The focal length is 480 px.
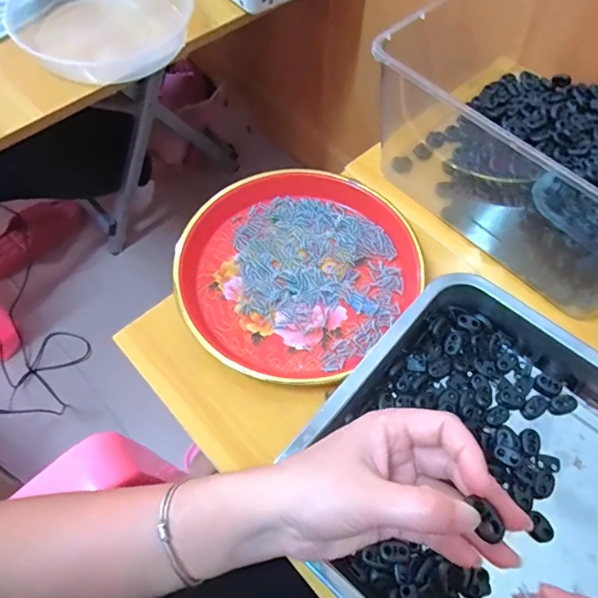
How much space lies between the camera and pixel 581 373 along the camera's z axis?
42.8 centimetres

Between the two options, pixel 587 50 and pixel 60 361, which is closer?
pixel 587 50

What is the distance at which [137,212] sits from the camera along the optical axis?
1205mm

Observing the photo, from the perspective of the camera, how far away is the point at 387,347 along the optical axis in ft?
1.272

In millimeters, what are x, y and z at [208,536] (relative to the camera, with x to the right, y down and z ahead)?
(-47, 124, 250)

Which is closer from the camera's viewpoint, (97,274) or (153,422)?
(153,422)

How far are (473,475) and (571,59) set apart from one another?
24.22 inches

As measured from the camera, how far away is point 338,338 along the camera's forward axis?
0.427 metres

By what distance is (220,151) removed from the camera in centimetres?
129.5

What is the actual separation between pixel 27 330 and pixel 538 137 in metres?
1.037

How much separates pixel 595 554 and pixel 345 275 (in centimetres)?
29.6

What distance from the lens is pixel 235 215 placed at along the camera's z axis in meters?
0.491

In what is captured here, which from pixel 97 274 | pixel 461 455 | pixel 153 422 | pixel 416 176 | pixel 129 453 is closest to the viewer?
pixel 461 455

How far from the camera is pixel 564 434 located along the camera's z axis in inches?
15.54

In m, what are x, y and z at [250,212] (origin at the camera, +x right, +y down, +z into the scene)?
(-0.050, -0.089, 0.495)

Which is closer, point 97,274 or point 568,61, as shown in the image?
point 568,61

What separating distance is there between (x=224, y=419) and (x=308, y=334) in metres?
0.105

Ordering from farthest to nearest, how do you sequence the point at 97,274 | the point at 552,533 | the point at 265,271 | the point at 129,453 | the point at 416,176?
1. the point at 97,274
2. the point at 416,176
3. the point at 265,271
4. the point at 129,453
5. the point at 552,533

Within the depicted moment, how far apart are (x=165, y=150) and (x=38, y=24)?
0.439 m

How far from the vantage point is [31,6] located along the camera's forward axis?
27.48 inches

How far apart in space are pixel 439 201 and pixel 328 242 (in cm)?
13.7

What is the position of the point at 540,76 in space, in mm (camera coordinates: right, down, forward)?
(315, -290, 624)

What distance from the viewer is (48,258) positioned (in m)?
1.123
